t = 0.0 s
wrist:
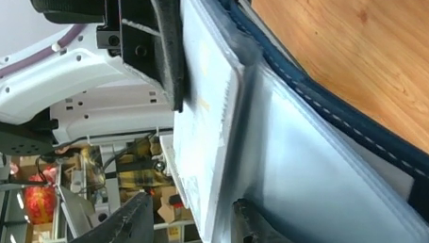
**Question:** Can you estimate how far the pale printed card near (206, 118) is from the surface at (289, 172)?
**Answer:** It's about 4.4 centimeters.

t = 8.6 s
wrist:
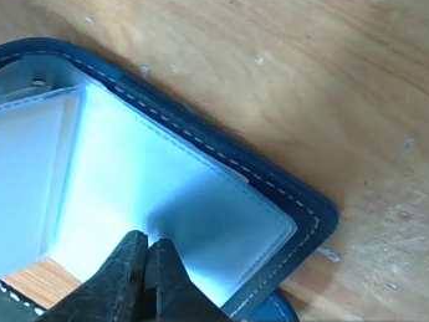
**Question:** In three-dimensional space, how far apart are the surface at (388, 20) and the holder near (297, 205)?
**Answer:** 4.5 centimeters or so.

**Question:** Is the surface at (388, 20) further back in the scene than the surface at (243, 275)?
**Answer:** No.

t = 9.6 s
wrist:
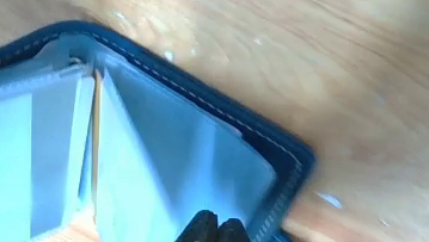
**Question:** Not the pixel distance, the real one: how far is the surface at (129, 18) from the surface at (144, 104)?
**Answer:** Roughly 2.4 centimeters.

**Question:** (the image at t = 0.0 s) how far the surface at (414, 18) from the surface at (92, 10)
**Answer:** Approximately 27.1 centimeters.

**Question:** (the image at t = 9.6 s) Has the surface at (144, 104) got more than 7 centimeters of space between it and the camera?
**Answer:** Yes.

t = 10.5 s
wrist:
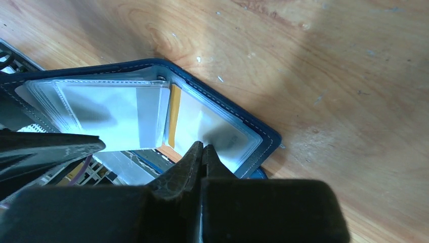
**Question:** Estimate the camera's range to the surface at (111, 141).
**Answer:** It's about 16.3 centimeters away.

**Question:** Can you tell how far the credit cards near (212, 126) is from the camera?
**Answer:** I'd say 13.1 centimeters.

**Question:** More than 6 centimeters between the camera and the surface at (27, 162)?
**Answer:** Yes.

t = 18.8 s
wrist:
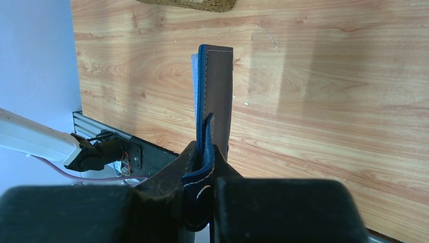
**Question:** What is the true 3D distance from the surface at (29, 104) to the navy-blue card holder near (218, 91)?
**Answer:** Best guess: 79.5 centimeters.

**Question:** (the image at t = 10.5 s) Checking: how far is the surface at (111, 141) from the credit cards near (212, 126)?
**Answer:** 8.4 centimeters

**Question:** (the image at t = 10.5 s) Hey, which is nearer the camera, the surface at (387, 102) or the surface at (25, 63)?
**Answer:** It's the surface at (387, 102).

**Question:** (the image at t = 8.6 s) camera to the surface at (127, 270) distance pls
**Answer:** 11.3 centimeters or so.

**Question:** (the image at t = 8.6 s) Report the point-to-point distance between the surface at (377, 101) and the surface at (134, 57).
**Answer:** My estimate is 5.3 centimeters.

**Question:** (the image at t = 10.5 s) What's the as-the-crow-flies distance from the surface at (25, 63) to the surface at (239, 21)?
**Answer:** I get 40.9 centimeters.

